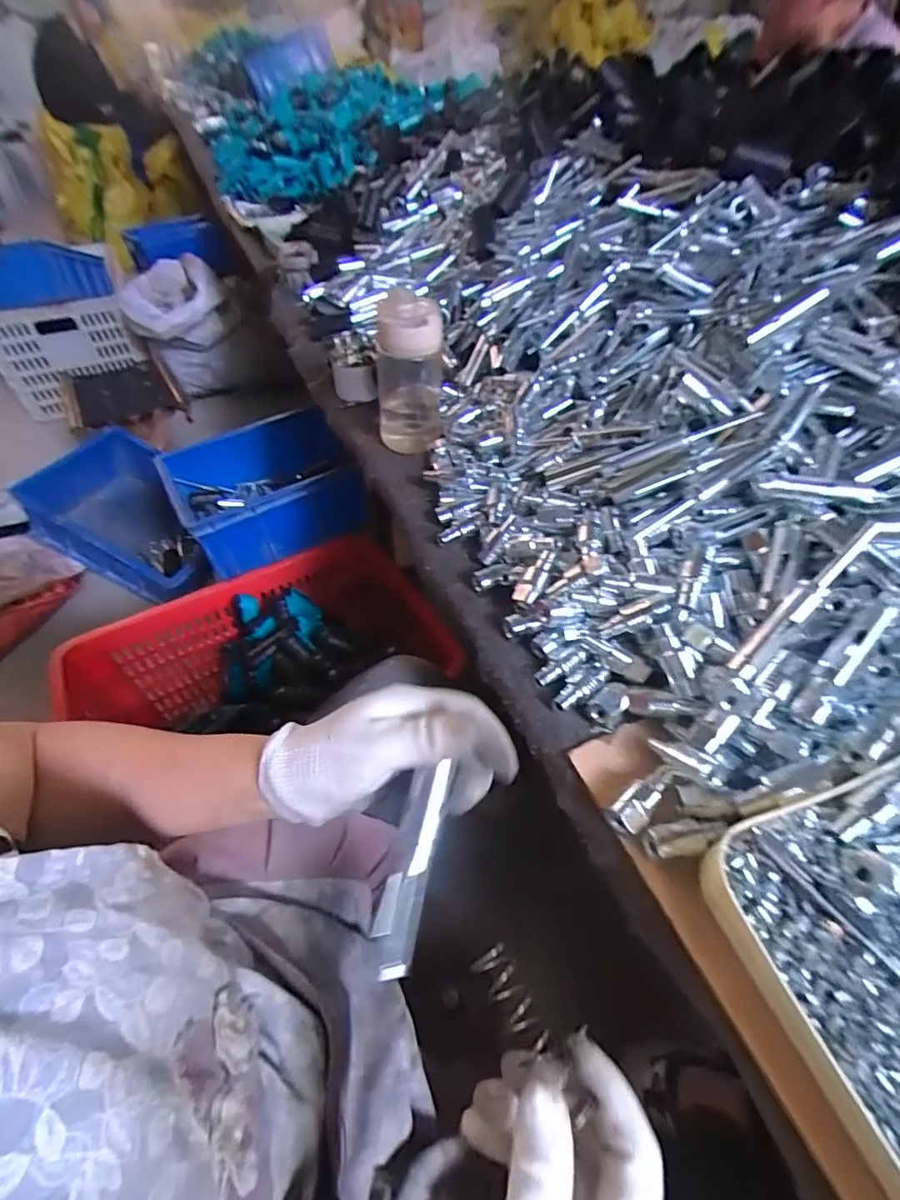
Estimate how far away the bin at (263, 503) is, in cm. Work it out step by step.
Edges: (180, 522), (352, 461)
Actual size: about 34.6 cm
Apparent size = sqrt((352 - 180)^2 + (522 - 461)^2) = 182 px
Focal length: about 500 px
Distance from the camera = focal length * actual size / apparent size = 500 * 34.6 / 182 = 95.1 cm
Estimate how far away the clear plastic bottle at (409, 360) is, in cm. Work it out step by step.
Edges: (409, 289), (409, 454)
Actual size: about 18.6 cm
Apparent size = 454 - 289 = 165 px
Distance from the camera = focal length * actual size / apparent size = 500 * 18.6 / 165 = 56.4 cm
